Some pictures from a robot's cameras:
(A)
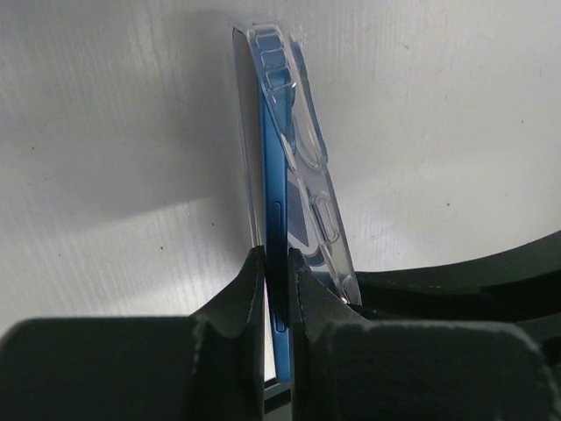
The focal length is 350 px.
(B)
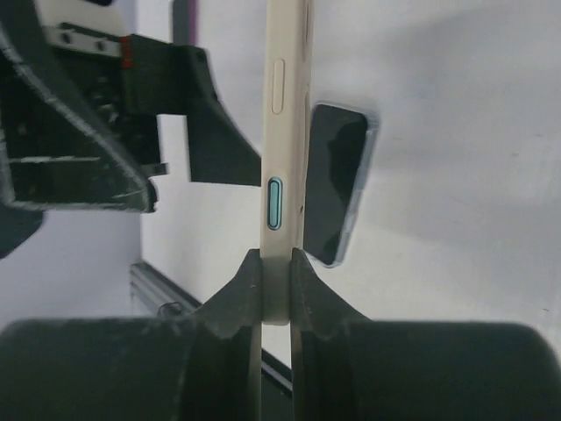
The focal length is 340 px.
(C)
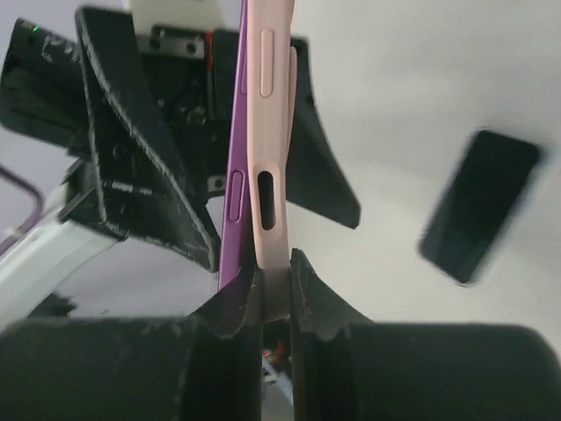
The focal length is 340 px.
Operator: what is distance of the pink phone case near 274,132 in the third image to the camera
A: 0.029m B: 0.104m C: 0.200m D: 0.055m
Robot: B
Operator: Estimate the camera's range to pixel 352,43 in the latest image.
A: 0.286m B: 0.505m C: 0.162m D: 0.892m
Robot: B
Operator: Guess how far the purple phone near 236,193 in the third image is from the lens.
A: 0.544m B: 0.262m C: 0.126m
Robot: C
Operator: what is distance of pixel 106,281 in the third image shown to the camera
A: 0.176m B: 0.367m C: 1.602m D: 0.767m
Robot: D
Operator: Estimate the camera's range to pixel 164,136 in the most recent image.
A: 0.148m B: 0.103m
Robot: A
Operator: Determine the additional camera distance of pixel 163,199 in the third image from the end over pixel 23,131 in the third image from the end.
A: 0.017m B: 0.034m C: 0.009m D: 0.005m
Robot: B
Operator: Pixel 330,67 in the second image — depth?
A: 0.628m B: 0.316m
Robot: B
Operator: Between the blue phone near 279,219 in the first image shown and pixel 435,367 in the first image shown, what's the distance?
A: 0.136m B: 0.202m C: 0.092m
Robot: C
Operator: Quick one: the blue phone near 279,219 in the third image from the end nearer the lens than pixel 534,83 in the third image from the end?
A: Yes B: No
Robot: A
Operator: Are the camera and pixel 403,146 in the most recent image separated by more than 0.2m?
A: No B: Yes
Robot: B
